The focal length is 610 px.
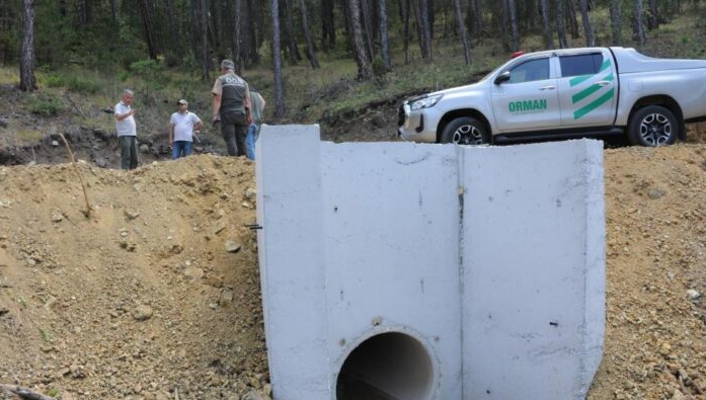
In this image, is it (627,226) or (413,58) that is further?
(413,58)

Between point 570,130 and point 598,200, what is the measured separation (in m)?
3.66

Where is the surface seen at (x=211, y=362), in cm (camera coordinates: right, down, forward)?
(-133, 152, 574)

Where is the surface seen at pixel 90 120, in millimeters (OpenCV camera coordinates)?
(-7184, -2191, 16715)

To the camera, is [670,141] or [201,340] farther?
[670,141]

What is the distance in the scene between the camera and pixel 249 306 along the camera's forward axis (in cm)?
643

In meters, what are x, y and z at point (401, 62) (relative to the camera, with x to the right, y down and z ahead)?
(2.06, -5.83, 25.94)

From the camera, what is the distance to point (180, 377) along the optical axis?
18.1 feet

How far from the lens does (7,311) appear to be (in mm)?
5584

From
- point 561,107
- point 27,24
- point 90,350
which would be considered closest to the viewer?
point 90,350

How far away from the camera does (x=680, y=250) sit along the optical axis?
723 cm

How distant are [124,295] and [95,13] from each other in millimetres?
28659

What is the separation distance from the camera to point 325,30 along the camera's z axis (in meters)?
34.0

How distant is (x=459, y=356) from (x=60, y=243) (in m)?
4.35

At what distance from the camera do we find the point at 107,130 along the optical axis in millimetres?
16253

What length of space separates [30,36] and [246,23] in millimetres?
14039

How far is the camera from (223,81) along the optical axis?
9.25m

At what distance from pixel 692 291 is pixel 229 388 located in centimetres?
501

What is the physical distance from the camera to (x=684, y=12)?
3292cm

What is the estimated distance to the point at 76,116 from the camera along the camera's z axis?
54.4 feet

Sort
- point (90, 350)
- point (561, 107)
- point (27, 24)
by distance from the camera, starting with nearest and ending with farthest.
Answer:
point (90, 350) → point (561, 107) → point (27, 24)

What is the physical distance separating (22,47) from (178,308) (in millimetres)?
14418

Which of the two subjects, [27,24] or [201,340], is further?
[27,24]
